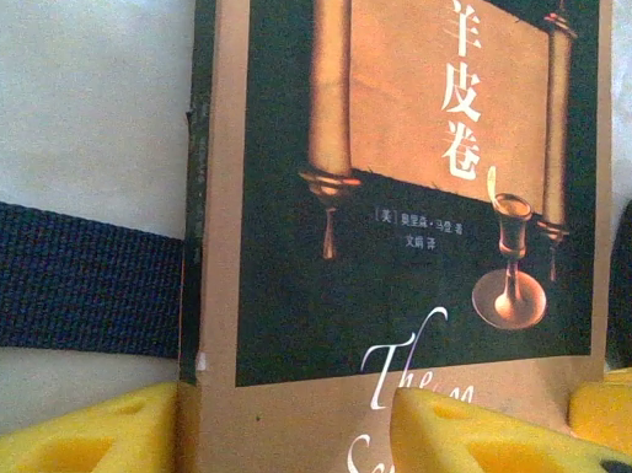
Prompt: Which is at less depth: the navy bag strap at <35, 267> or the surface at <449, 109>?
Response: It's the navy bag strap at <35, 267>.

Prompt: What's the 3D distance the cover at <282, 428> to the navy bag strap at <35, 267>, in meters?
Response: The distance is about 0.053 meters.

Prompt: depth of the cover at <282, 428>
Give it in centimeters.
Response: Depth: 9.1 centimeters.

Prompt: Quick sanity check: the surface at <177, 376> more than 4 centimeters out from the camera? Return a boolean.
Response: True

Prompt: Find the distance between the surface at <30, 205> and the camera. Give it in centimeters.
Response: 8.3 centimeters from the camera.

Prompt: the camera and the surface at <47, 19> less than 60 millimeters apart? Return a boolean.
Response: False

